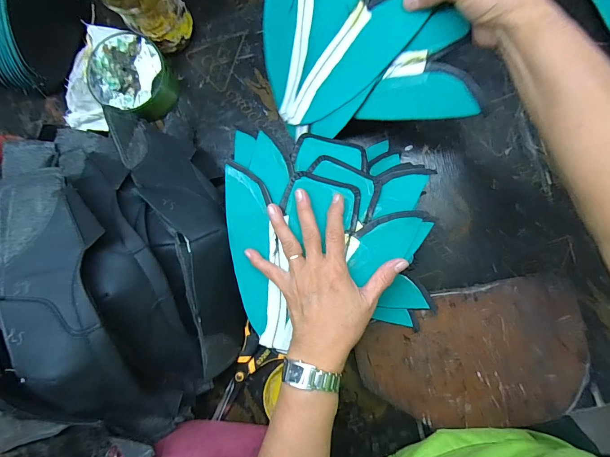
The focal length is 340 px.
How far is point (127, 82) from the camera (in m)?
0.432
